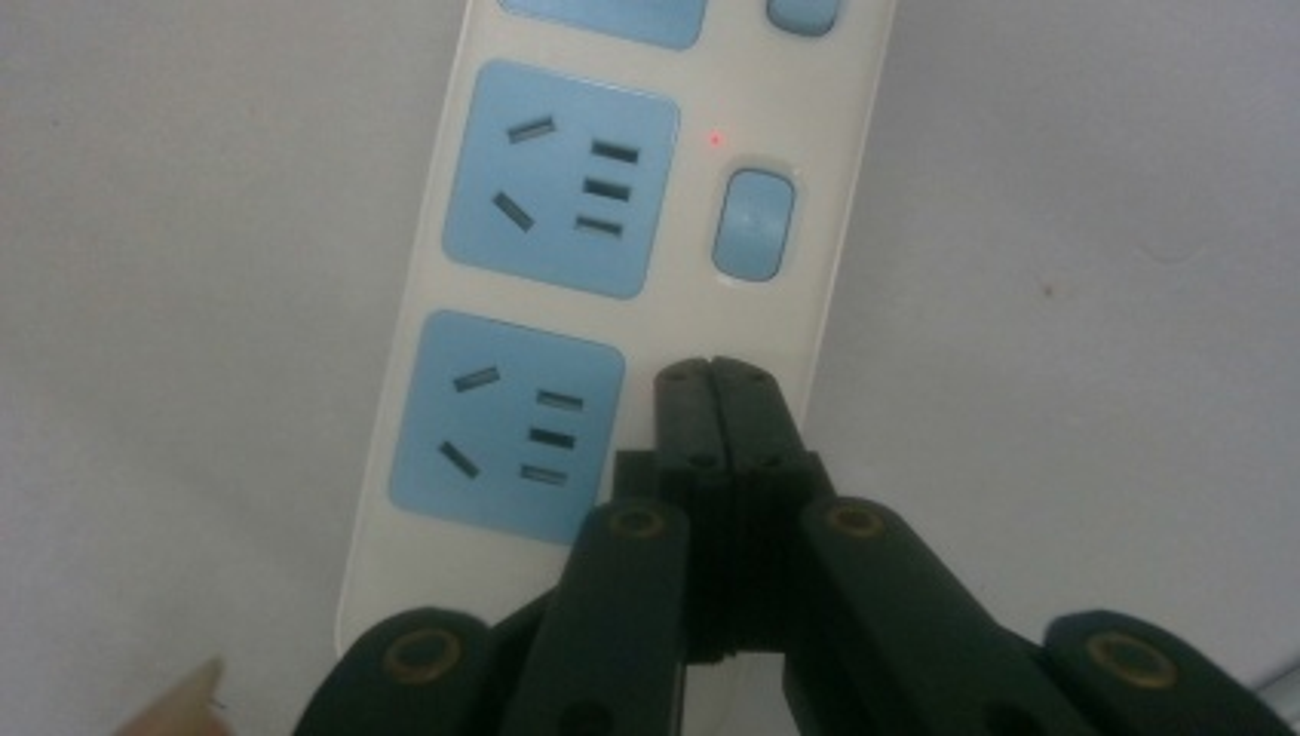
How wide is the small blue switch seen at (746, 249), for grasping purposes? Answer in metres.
0.011 m.
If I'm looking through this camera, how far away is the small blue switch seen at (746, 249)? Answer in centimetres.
11.1 cm.
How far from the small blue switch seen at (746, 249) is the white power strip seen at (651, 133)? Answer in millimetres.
25 mm.
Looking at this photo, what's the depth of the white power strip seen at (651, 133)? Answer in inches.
4.3 in.
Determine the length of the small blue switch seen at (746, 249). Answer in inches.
0.7 in.
